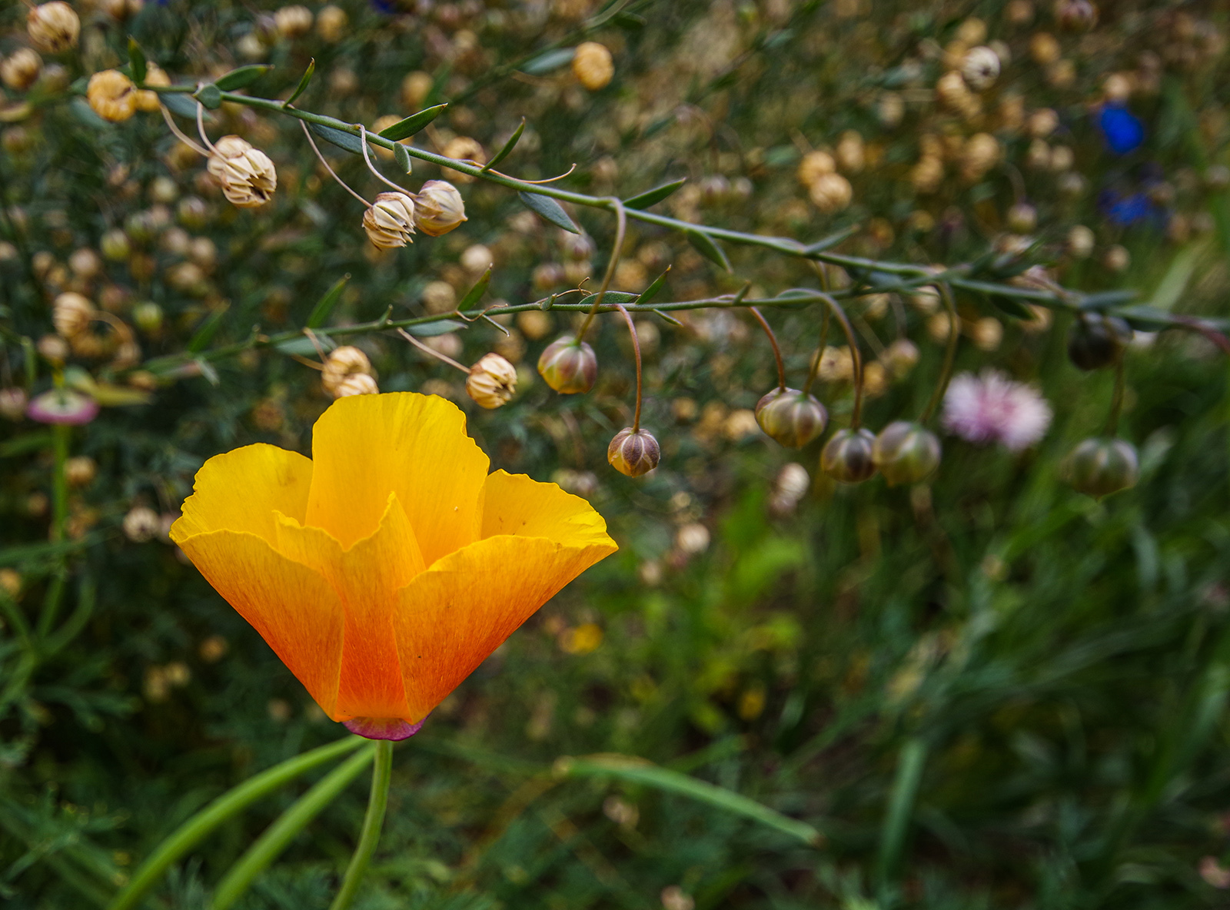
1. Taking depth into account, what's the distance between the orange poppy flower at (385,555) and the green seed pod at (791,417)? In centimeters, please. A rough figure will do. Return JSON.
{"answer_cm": 5}
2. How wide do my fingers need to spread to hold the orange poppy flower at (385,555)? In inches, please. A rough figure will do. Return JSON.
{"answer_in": 2}
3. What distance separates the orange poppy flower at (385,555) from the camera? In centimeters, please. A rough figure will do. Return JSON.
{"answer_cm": 12}
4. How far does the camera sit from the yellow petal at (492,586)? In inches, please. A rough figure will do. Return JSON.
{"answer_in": 5}
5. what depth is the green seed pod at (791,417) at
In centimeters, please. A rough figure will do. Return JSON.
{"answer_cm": 14}
